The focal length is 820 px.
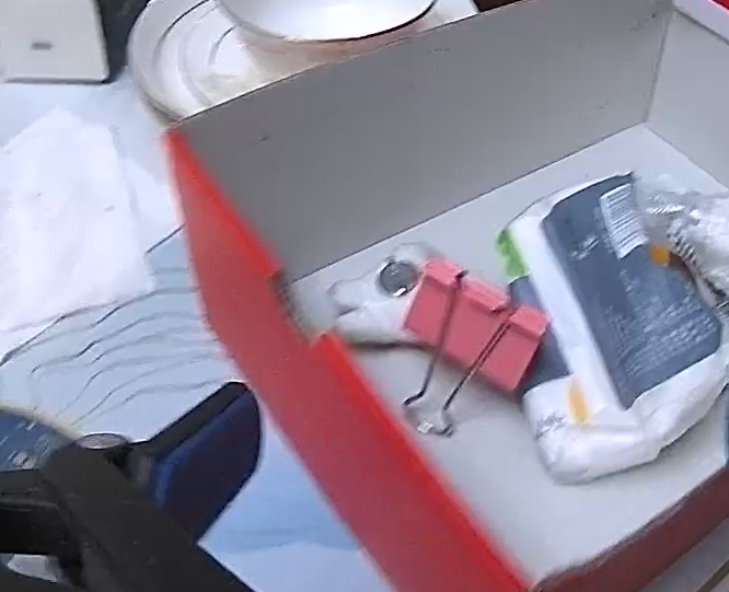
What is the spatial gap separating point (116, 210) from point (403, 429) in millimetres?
266

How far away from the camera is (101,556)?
0.079m

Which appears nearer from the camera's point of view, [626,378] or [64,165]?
[626,378]

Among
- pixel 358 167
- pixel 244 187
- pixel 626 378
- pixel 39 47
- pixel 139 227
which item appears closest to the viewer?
pixel 626 378

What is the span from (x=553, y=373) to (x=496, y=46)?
149 millimetres

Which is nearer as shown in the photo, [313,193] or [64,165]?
[313,193]

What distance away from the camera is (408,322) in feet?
1.042

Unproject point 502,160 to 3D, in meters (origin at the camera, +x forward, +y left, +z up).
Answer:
(0.408, -0.070, 0.069)

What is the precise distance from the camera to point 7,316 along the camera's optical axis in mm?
369

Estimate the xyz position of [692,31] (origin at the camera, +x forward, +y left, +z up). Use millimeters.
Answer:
(390, -171, 138)

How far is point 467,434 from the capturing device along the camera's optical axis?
32.4 cm

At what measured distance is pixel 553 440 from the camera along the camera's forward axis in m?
0.299

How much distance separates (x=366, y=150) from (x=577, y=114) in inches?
5.21

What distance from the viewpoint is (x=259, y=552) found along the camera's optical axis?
29.7 centimetres

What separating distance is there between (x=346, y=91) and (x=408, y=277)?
0.082 metres

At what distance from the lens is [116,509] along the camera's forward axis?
0.086 metres

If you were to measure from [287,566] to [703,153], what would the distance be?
12.24 inches

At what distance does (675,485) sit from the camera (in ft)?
0.989

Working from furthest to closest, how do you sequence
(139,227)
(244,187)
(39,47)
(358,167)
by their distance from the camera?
1. (39,47)
2. (139,227)
3. (358,167)
4. (244,187)

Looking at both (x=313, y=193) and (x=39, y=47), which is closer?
(x=313, y=193)

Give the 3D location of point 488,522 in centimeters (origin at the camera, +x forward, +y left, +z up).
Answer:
(29.8, -4.4, -8.6)

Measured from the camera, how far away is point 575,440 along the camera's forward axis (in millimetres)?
296

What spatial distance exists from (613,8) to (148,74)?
245 millimetres
